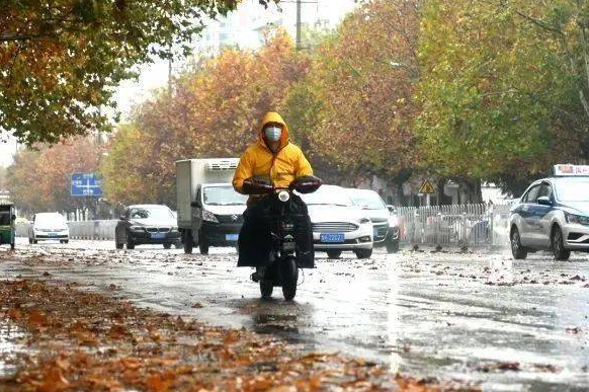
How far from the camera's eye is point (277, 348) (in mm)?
11083

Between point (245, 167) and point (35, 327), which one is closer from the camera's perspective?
point (35, 327)

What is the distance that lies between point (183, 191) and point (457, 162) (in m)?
18.7

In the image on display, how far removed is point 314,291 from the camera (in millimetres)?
19604

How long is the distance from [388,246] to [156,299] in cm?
3326

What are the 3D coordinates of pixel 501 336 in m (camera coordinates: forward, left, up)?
(12.14, -1.45, -0.98)

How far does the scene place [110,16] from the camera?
83.6 feet

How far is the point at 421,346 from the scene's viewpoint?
1123 centimetres

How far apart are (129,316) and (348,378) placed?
5.92 m

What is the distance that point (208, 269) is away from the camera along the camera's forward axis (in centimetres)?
2899

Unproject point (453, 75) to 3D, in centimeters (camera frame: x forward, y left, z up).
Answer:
(6466, -597, 451)

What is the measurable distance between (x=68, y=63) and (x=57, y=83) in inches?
119

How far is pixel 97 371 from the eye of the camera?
31.2ft

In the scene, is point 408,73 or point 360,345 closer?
point 360,345

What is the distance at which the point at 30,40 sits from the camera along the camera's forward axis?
117 feet

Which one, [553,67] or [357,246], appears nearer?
[357,246]

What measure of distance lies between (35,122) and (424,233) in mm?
17424

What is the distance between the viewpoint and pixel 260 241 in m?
17.4

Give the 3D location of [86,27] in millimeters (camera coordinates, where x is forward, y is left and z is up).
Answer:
(32174, 3897, 3147)

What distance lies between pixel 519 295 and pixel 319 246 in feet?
64.8

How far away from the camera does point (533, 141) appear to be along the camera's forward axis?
5958 centimetres

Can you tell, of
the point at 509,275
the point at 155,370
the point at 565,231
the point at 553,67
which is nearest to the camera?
the point at 155,370

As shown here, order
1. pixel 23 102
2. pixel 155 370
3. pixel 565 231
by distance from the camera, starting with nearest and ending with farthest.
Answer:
pixel 155 370
pixel 565 231
pixel 23 102
